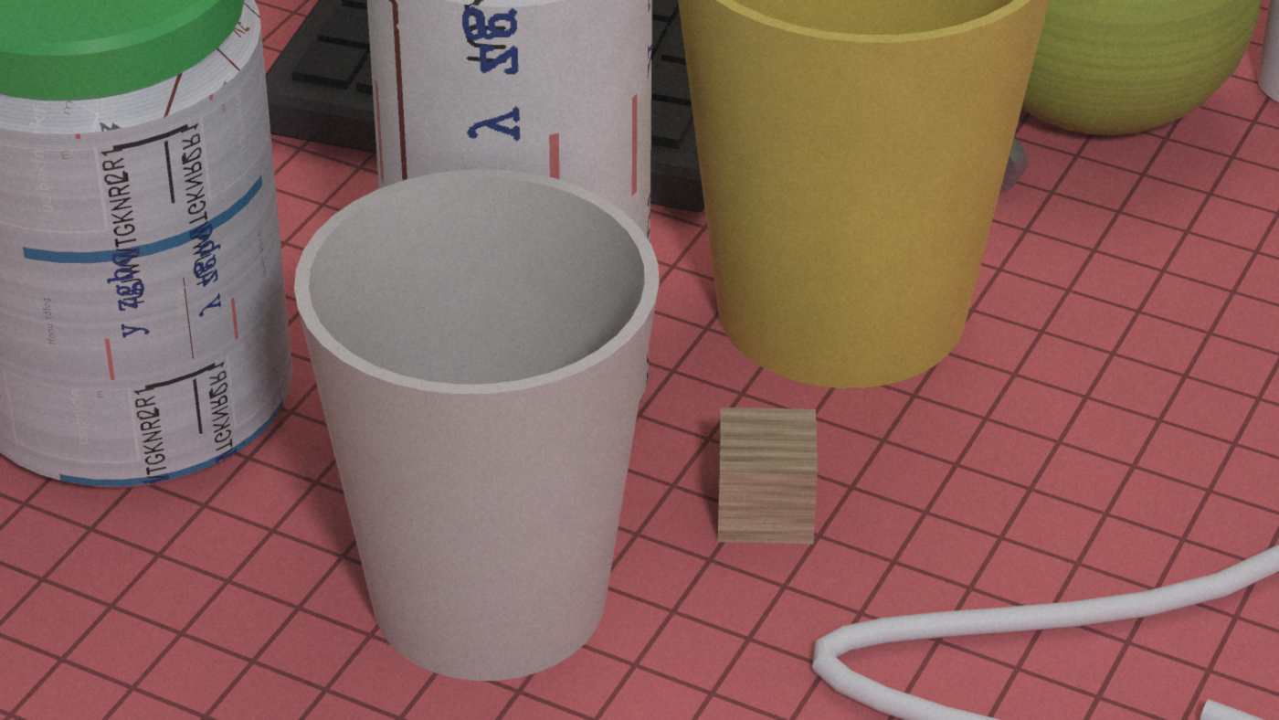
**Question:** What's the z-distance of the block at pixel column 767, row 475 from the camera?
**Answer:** Its depth is about 673mm.

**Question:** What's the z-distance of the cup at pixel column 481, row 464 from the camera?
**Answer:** Its depth is about 599mm.

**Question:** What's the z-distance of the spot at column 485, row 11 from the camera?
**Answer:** Its depth is about 621mm.

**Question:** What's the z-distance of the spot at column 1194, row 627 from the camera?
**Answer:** Its depth is about 666mm.

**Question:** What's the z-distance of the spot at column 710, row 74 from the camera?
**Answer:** Its depth is about 682mm.

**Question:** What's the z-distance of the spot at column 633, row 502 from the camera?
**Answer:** Its depth is about 697mm.

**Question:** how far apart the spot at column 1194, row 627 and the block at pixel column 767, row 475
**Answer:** Around 103mm.

